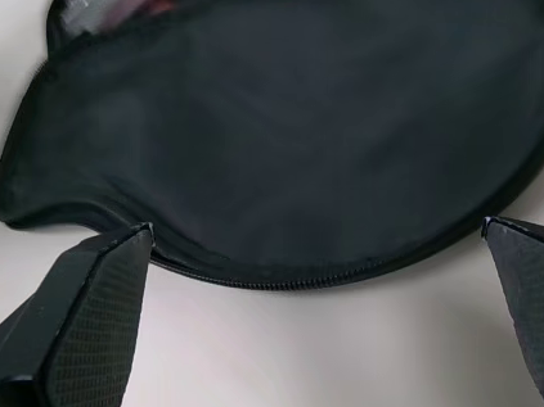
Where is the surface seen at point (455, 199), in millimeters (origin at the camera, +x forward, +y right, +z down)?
(140, 51, -1)

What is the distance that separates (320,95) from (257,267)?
0.236 feet

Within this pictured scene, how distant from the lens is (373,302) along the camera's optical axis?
0.476 ft

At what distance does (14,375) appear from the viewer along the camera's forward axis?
2.27 inches

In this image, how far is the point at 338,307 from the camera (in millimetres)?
150

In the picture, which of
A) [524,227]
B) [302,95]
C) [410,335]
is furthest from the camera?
[302,95]

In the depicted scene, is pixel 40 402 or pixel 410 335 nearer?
pixel 40 402

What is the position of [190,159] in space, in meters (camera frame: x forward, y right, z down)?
(0.204, -0.033, -0.018)

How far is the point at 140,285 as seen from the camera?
9.8cm

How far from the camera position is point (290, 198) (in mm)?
170

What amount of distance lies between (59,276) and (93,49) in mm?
240

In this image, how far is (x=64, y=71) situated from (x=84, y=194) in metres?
0.10

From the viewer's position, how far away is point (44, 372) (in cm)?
5.9

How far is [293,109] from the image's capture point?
194 millimetres

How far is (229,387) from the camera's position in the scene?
150 millimetres

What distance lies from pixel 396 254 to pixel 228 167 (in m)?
0.08

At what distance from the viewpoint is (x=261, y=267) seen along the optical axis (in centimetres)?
15.9

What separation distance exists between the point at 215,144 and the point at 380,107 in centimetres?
6.7

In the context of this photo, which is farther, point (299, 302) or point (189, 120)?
point (189, 120)

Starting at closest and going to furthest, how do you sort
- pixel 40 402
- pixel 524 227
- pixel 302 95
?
pixel 40 402, pixel 524 227, pixel 302 95

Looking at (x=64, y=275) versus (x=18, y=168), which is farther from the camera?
(x=18, y=168)

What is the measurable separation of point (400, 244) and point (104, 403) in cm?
9.0

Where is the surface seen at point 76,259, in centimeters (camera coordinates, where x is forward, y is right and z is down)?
(7.8, -3.0, 0.9)
